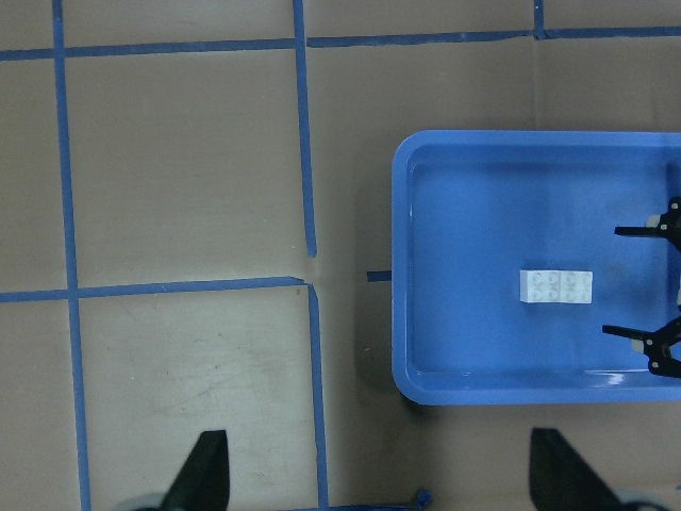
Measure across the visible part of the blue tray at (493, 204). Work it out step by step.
Physical size: about 26.3 cm
Edges: (536, 132), (536, 402)
Apparent size = 402 - 132 = 270 px
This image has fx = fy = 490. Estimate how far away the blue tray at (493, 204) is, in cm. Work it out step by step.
Depth = focal length * physical size / apparent size = 490 * 26.3 / 270 = 47.7 cm
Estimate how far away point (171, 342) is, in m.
0.499
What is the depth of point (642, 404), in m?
0.518
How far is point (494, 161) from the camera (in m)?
0.505
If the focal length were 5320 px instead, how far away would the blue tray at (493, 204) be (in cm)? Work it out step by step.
Depth = focal length * physical size / apparent size = 5320 * 26.3 / 270 = 518.2 cm
